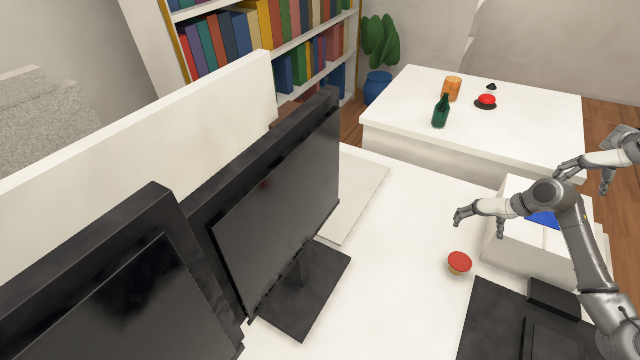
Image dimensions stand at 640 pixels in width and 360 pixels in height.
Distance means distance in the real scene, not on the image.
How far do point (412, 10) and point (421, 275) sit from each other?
282.6 centimetres

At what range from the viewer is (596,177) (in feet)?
8.288

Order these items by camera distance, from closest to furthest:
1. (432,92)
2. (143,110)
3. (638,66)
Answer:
(143,110)
(432,92)
(638,66)

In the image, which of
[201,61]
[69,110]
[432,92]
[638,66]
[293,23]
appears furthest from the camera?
[638,66]

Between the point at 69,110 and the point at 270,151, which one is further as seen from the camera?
the point at 69,110

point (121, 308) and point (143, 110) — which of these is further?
point (143, 110)

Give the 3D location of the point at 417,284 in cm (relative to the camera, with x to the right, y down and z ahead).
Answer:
(34.0, 36.5, 105.9)

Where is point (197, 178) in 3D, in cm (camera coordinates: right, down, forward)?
(-56.5, -0.7, 140.0)

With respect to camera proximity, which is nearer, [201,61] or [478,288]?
[478,288]

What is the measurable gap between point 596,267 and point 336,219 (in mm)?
803

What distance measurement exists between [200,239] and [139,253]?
0.582 ft

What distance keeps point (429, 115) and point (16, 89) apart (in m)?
1.820

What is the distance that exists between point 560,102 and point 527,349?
4.593ft

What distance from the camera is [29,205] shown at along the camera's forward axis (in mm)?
871

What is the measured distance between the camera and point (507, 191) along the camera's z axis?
114.3 centimetres

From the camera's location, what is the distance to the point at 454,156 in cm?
147.7

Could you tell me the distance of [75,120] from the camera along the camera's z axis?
1407mm

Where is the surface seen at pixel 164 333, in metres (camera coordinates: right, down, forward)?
(-0.229, 0.227, 0.448)

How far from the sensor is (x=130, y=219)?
36.2 cm

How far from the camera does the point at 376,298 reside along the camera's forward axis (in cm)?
102.6

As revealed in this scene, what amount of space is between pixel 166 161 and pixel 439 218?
114.6cm

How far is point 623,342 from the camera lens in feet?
1.985

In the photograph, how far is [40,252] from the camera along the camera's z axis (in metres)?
0.936
